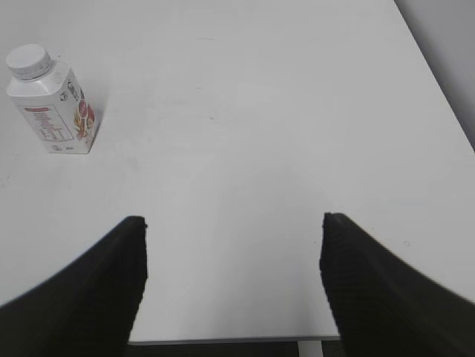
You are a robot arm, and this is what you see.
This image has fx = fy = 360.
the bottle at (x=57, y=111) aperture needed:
0.067m
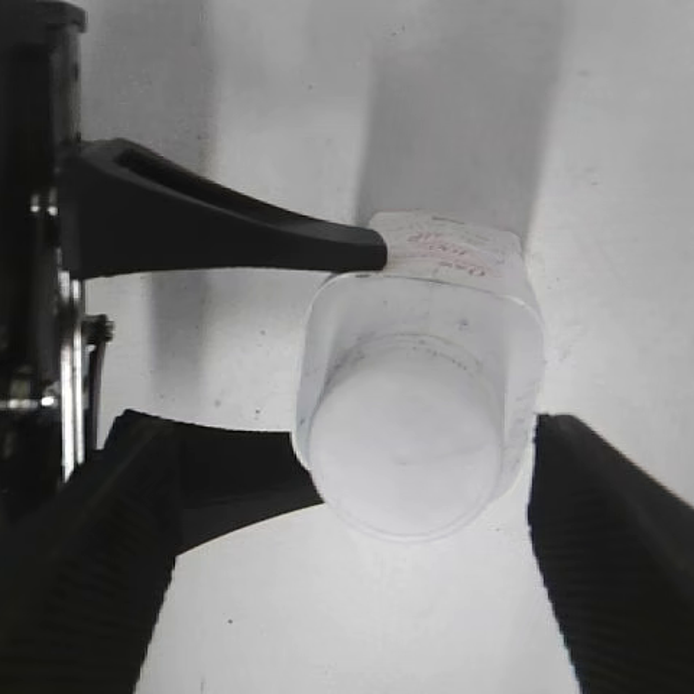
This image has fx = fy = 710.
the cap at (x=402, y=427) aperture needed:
0.036m
